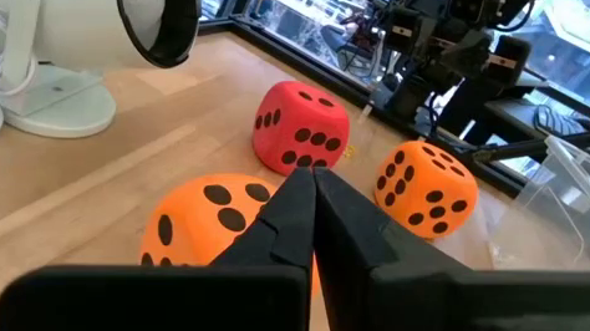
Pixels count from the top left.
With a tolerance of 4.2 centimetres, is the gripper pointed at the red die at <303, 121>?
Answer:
No
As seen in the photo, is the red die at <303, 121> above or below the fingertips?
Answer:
Above
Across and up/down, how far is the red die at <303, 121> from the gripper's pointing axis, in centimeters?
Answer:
Right: 2.5 centimetres and down: 9.8 centimetres
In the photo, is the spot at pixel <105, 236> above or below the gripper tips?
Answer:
Below
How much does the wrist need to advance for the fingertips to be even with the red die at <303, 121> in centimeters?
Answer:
30.9 centimetres
